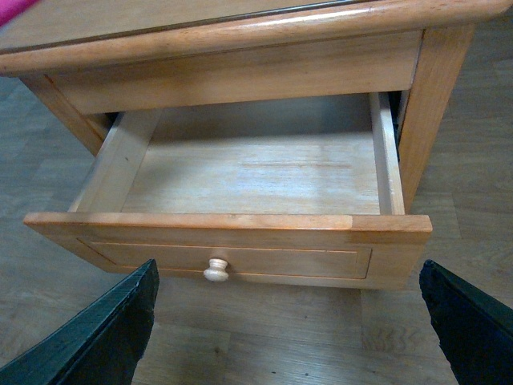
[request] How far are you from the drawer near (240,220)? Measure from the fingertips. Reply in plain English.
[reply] The Euclidean distance from the gripper fingertips to the drawer near (240,220) is 0.160 m.
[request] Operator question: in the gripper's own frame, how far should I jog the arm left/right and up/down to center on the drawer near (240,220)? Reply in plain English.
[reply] Aligning the claw with the drawer near (240,220) in the gripper's own frame takes 0.021 m to the left and 0.077 m down.
